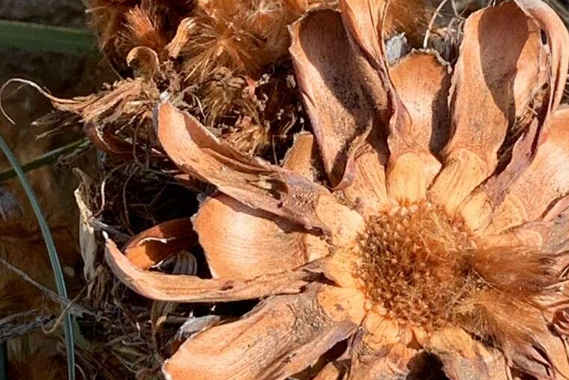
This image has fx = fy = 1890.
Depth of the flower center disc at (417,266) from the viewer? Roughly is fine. 25 cm.
